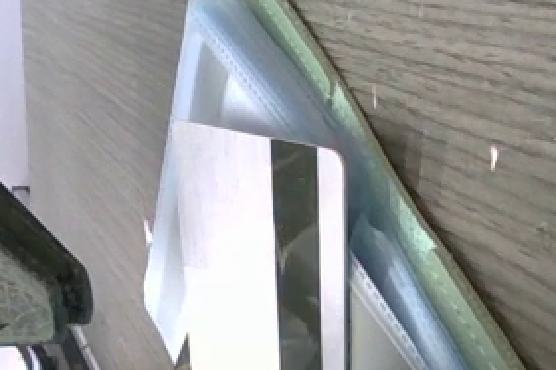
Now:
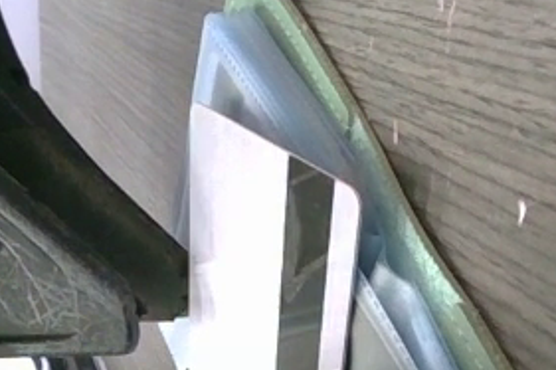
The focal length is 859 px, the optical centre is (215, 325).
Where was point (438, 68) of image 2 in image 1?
[413, 32]
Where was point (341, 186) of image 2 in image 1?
[324, 157]
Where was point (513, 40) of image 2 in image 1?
out of view
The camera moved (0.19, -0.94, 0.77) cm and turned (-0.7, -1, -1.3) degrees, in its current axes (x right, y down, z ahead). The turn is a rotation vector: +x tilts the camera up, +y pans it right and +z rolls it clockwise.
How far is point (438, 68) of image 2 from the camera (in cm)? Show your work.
Same point in image 1: (413, 32)
Lens distortion: small
Corrected for the turn = (413, 32) rotated by (0.7, 1, 1.3) degrees = (437, 24)
Parallax in y = 24 - 68 = -44 px
Pixels from centre = 24 - 325 = -301 px
Depth = (focal length * move down - pixels from centre * move ahead) / parallax = (859 * (-0.94) - (-301) * 0.77) / (-44) = (-807.46 - (-231.77)) / (-44) = -575.69 / (-44) = 13.1 cm
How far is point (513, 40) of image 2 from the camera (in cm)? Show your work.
Same point in image 1: out of view, so can't triangulate
Estimated depth ~ 11.0 cm
